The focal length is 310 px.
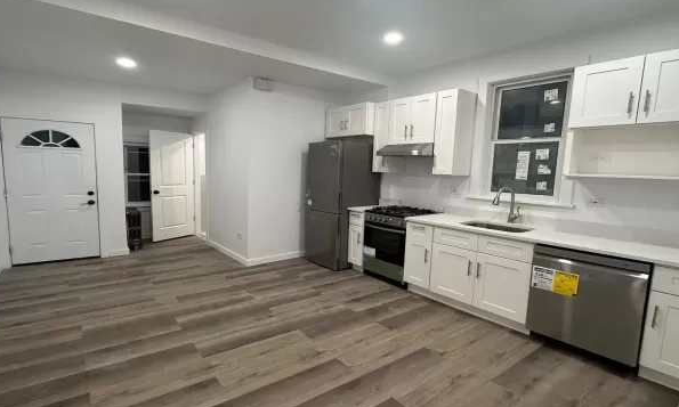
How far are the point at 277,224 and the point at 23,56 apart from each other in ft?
11.4

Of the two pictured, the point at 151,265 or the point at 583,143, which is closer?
the point at 583,143

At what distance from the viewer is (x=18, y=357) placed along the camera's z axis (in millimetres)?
2304

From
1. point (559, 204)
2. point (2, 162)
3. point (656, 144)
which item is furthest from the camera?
point (2, 162)

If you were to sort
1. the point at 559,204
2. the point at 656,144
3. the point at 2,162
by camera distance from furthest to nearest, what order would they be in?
the point at 2,162, the point at 559,204, the point at 656,144

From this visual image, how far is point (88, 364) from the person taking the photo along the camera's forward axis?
7.40 feet

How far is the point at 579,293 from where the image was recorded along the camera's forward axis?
2.43 m

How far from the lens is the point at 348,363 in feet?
7.73

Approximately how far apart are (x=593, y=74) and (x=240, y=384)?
3.60 metres

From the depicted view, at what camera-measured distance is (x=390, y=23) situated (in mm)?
2827

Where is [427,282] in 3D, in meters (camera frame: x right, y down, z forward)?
(0.96, 0.85, 3.45)

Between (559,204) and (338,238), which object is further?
(338,238)

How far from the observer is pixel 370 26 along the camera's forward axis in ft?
9.51

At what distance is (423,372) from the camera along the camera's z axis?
2.28m

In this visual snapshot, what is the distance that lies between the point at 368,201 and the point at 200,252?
2.87 metres

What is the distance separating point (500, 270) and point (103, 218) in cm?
535

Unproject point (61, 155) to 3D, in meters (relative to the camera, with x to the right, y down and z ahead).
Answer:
(-3.88, -0.68, 4.40)

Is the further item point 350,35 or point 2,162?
point 2,162

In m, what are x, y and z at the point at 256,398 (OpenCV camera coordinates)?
(-0.51, 1.20, 1.98)

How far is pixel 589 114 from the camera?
2.60 meters

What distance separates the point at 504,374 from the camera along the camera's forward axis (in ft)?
7.48

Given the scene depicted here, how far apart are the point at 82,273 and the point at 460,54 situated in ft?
17.6

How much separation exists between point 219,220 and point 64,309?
7.80ft
